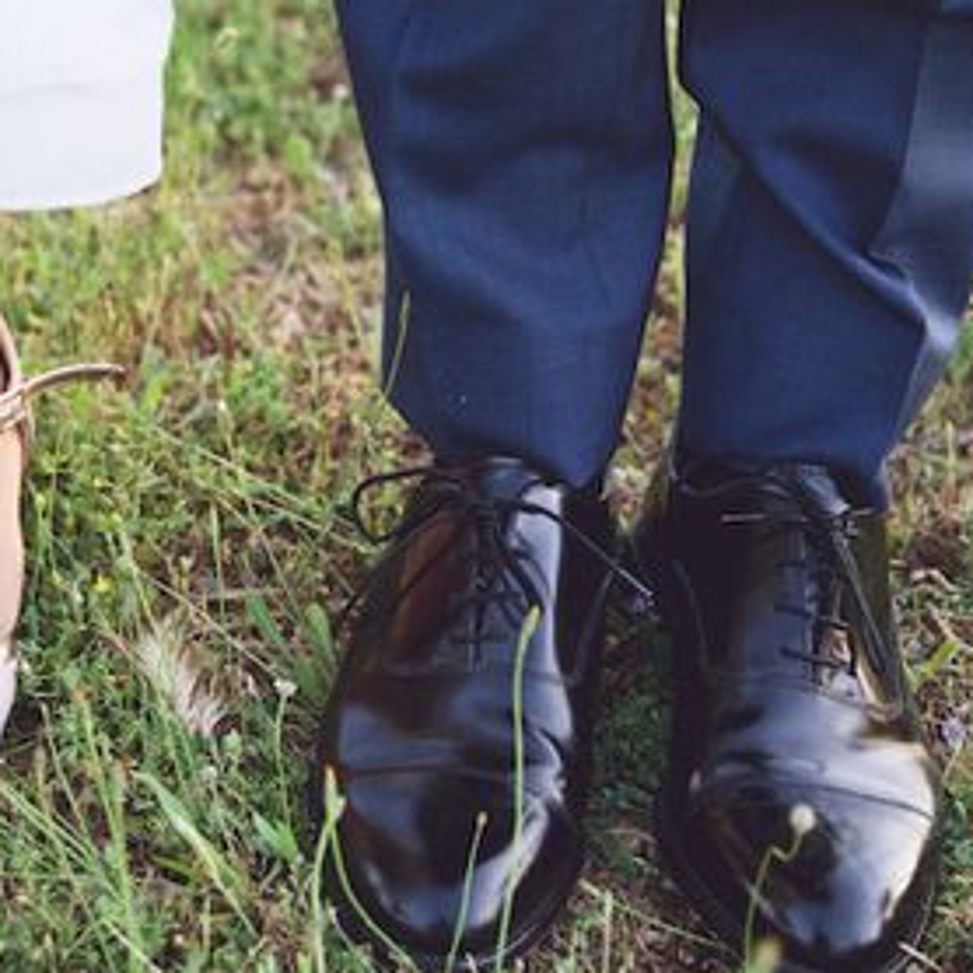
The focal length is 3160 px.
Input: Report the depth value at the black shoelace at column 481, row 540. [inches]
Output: 47.9
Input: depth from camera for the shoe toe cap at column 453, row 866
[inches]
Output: 44.9
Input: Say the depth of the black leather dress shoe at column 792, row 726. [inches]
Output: 46.3
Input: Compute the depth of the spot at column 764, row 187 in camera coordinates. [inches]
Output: 47.2
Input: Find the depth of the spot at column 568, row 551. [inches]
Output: 48.2
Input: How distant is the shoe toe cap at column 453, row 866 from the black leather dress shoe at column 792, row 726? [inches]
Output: 5.6
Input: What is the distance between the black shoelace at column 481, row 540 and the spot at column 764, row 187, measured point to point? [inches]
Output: 6.8
